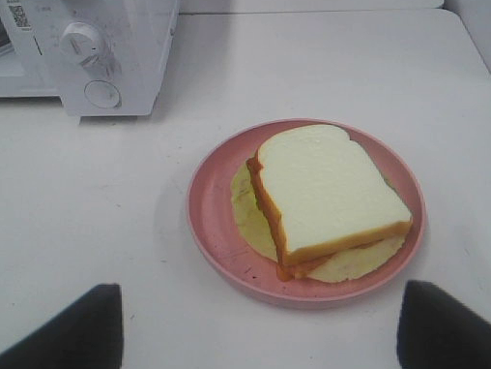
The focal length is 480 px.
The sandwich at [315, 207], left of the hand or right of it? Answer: right
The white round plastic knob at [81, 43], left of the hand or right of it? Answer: left
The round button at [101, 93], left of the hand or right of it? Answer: left
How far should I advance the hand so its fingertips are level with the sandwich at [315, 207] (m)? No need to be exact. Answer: 0.26m
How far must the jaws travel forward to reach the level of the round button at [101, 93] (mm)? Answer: 410mm
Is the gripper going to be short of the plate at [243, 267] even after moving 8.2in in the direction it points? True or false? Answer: true
